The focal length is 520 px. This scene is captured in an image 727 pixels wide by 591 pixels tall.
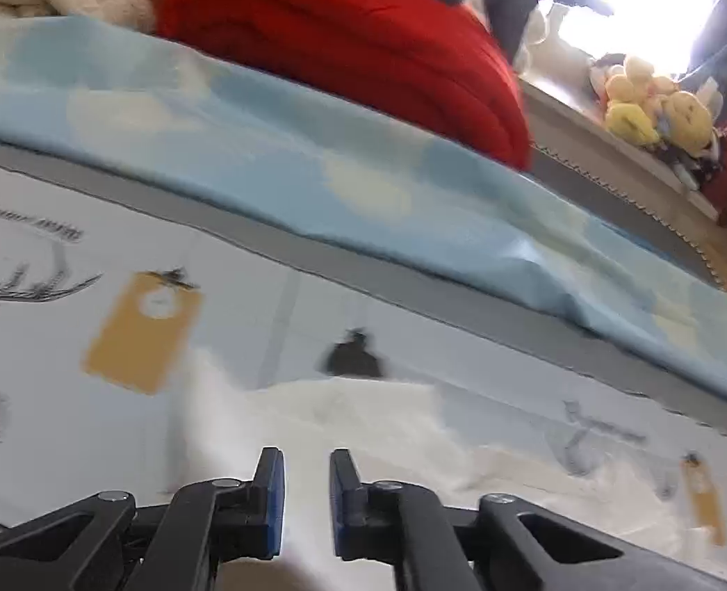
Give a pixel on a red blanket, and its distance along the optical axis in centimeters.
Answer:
(358, 37), 61.0 centimeters

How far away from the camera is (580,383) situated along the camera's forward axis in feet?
1.74

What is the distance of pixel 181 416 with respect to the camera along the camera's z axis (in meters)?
0.32

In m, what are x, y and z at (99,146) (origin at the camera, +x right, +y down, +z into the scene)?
(-0.277, -0.165, 0.489)

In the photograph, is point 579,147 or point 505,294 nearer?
point 505,294

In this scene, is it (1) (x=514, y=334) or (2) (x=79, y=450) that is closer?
(2) (x=79, y=450)

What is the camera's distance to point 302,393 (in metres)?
0.36

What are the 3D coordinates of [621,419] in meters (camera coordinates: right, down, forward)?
(0.287, 0.130, 0.511)

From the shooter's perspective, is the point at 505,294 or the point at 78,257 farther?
the point at 505,294

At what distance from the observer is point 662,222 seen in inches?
47.58

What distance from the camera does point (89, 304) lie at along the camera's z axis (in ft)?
1.17

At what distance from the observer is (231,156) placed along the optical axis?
55.3 centimetres

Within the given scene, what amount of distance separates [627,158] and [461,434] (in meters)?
1.09

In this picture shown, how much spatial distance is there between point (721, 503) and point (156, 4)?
99.0 centimetres

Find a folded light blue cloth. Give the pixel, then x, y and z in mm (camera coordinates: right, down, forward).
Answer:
(254, 149), at (-123, -170, 574)

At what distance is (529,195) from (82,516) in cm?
71.9

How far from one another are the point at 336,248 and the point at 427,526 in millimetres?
463

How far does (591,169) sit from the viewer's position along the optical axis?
3.965 ft

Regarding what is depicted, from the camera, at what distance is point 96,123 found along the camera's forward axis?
0.51 metres
